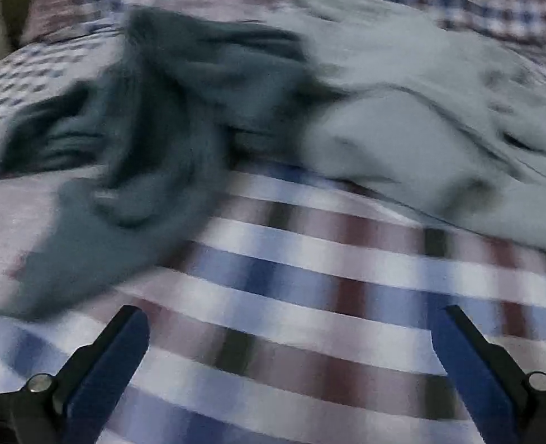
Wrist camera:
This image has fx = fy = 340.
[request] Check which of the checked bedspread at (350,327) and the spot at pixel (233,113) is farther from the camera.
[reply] That would be the spot at pixel (233,113).
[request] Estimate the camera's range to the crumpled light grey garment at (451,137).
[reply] It's roughly 7.8 inches from the lens.
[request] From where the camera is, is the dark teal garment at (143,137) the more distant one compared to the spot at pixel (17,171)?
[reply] No
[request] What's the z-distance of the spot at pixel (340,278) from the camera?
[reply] It's about 7.3 inches away.
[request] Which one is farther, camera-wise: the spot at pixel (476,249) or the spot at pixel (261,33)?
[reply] That would be the spot at pixel (261,33).
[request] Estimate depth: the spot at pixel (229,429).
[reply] Its depth is about 4.6 inches.
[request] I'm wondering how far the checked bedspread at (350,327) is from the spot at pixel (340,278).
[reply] Best guess: 1.2 inches.
